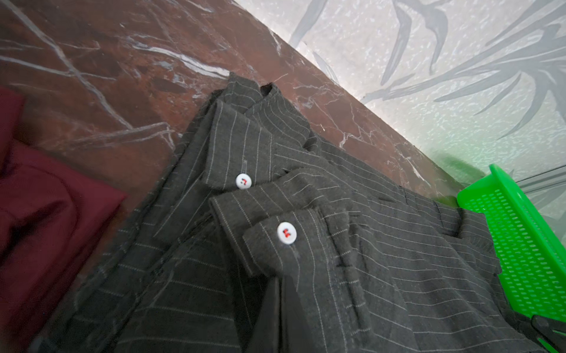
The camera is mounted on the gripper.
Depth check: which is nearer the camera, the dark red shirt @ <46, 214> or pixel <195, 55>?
the dark red shirt @ <46, 214>

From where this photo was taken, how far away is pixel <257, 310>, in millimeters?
97 mm

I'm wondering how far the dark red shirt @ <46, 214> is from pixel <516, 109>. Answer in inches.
30.1 in

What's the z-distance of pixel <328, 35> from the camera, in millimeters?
381 mm

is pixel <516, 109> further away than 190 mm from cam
yep

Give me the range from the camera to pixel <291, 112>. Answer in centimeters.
21.6 cm

